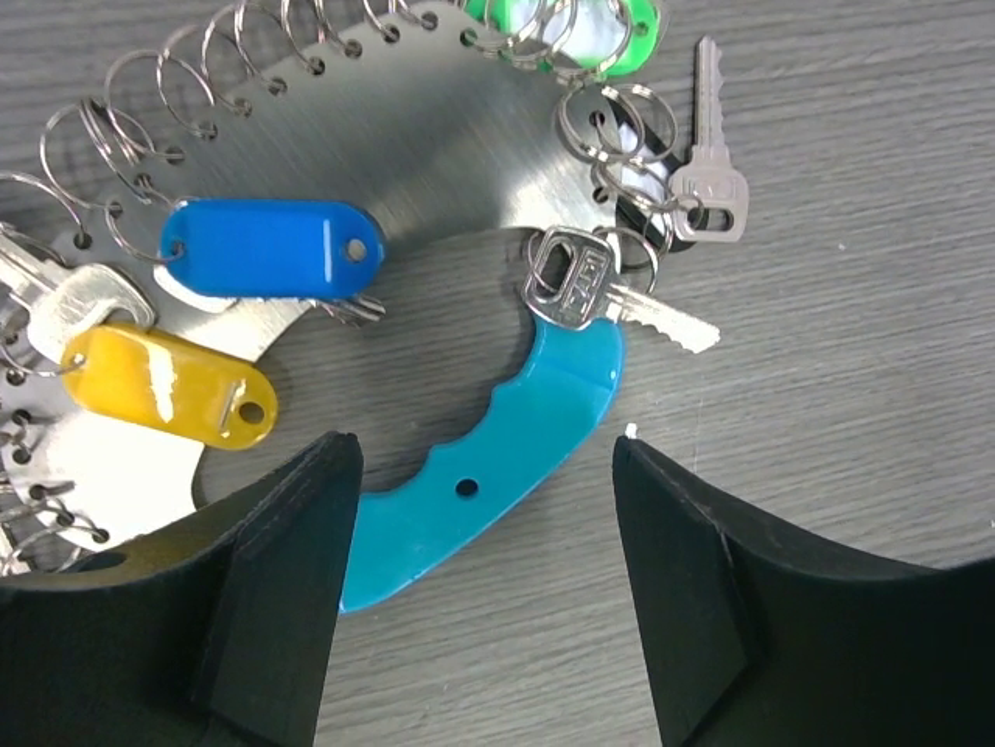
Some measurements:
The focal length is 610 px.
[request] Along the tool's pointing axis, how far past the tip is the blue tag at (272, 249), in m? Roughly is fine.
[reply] 0.03 metres
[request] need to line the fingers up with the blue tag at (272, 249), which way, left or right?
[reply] Left
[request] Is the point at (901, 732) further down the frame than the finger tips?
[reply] Yes
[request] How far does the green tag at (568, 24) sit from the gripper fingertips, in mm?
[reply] 109 millimetres
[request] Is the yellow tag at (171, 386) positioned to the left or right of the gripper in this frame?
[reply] Left
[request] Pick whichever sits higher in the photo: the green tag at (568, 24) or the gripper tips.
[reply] The green tag at (568, 24)
